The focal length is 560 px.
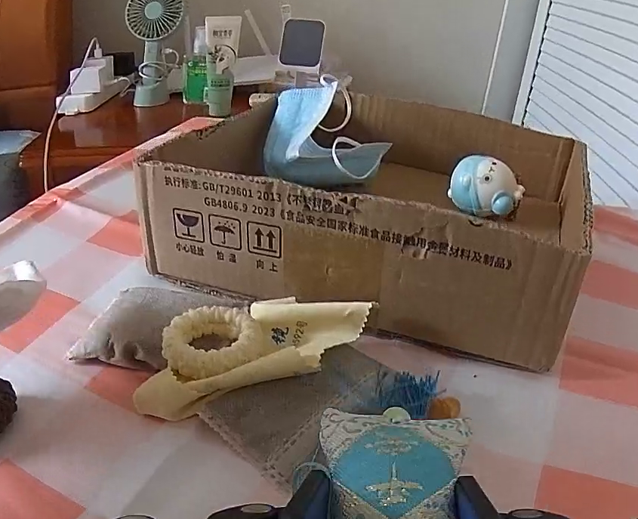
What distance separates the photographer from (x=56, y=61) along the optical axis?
33.58 inches

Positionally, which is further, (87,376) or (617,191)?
(617,191)

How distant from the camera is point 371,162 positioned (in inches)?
16.73

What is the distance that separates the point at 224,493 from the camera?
213mm

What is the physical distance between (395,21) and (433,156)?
2.114 ft

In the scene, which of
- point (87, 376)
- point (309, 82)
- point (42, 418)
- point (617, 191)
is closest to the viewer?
point (42, 418)

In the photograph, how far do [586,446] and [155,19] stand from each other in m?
0.875

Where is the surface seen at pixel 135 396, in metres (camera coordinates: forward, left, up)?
(0.246, 0.086, -0.060)

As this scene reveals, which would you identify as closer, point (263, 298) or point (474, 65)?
point (263, 298)

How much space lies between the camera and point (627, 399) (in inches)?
10.39

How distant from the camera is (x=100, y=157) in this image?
719 mm

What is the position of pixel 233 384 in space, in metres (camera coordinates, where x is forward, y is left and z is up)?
(0.240, 0.038, -0.053)

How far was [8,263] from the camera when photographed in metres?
0.364

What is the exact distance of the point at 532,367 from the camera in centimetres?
27.7

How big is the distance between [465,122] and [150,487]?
1.281 feet

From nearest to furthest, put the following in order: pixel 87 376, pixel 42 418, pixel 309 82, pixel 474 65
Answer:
1. pixel 42 418
2. pixel 87 376
3. pixel 309 82
4. pixel 474 65

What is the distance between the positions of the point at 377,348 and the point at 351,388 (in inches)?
2.18

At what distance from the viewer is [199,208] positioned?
30.9 centimetres

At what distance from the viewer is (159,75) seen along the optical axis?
89.1 centimetres

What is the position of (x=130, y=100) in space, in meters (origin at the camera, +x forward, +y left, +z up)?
(0.920, 0.330, 0.283)

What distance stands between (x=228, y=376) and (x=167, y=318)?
6.4cm

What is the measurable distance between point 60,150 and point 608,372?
0.724m

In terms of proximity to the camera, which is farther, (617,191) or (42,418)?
(617,191)
